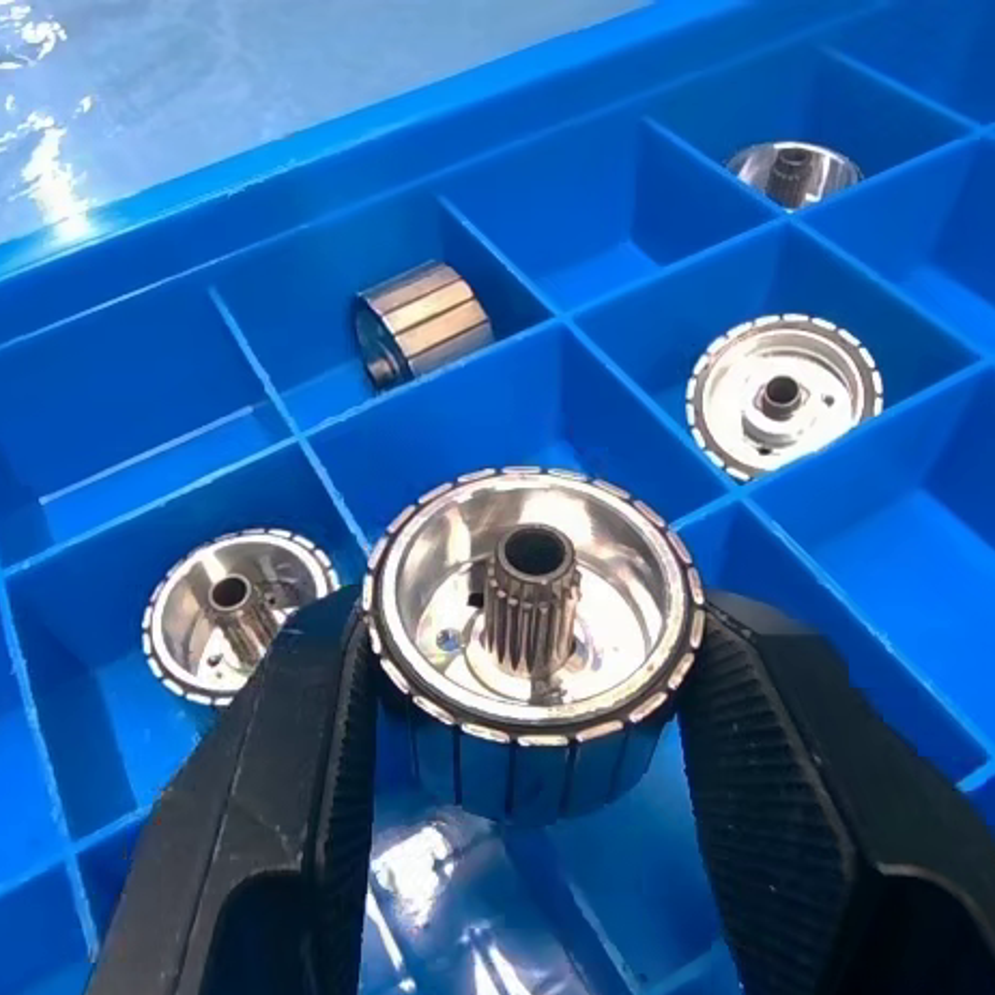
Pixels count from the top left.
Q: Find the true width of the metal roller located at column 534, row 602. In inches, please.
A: The metal roller located at column 534, row 602: about 1.3 inches.
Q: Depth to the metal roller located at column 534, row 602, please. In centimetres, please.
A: About 8.2 centimetres.
